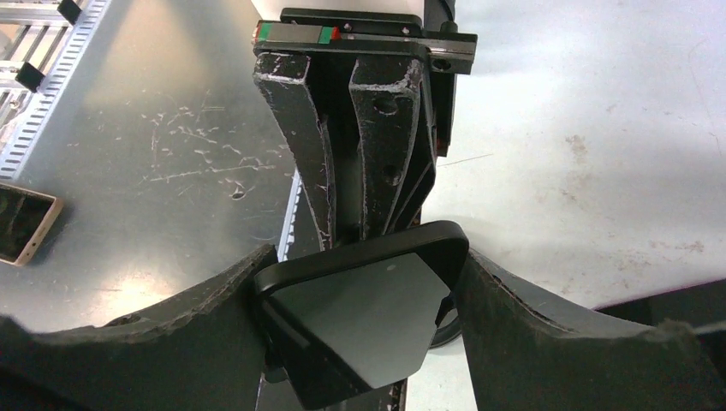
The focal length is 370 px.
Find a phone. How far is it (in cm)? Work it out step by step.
Position in the image: (28, 207)
Endpoints: (13, 265), (32, 191)
Apparent size = √((32 − 13)² + (265 − 191)²) = 76 px
Real size ≈ 8.4 cm
Distance = focal length × real size ÷ apparent size = 370 × 8.4 ÷ 76 = 40.9 cm
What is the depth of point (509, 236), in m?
0.370
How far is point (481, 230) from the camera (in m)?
0.374
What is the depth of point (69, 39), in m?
0.520
